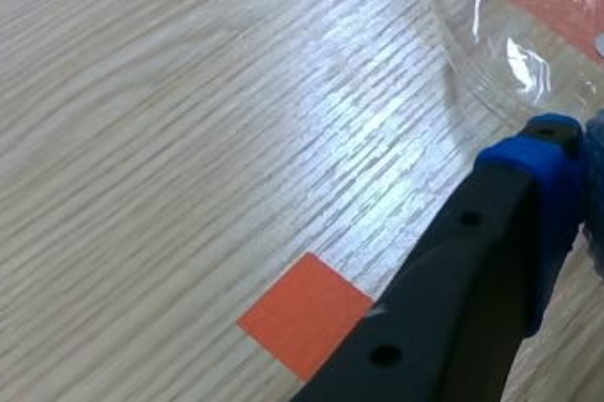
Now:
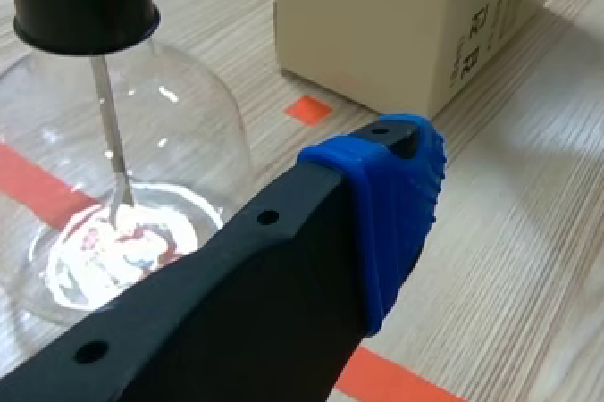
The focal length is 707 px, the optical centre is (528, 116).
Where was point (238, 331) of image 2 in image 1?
on the gripper
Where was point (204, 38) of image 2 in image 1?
out of view
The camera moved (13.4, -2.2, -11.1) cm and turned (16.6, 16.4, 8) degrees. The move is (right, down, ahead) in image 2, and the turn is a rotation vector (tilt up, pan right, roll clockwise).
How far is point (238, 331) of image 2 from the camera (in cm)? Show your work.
Match in image 1: it moves with the camera, so can't triangulate
Depth ≈ 8.3 cm
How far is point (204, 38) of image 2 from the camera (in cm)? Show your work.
Match in image 1: out of view, so can't triangulate
Depth ≈ 41.0 cm
